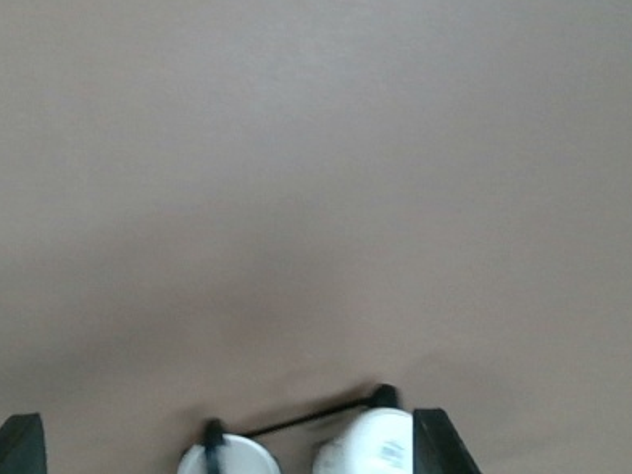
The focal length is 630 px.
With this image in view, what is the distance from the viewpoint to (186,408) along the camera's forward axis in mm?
658

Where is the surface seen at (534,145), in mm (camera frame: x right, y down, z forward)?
(221, -94, 645)

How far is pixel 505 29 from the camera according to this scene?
24.37 inches

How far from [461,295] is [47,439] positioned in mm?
458

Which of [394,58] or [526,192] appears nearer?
[394,58]

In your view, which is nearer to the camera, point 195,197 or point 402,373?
point 195,197

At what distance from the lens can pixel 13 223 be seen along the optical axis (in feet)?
1.967

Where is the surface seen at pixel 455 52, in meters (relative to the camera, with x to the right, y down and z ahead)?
(0.138, -0.184, 0.618)

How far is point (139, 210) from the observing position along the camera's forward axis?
612 millimetres

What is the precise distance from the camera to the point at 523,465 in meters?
0.713

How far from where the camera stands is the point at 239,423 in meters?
0.668

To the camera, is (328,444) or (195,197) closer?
(195,197)

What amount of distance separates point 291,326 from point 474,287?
196 mm

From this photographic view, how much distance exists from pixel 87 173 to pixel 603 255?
0.538m

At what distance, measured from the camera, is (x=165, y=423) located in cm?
65.9

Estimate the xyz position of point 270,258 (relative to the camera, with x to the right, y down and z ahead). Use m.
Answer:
(-0.047, 0.021, 0.637)

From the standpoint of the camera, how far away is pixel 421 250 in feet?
2.143

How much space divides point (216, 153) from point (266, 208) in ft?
0.243

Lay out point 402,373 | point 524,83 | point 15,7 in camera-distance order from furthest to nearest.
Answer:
point 402,373
point 524,83
point 15,7

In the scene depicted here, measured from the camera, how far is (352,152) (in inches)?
24.61

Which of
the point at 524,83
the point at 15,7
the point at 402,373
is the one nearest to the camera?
the point at 15,7

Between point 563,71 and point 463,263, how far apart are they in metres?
0.218

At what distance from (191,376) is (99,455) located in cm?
13.1
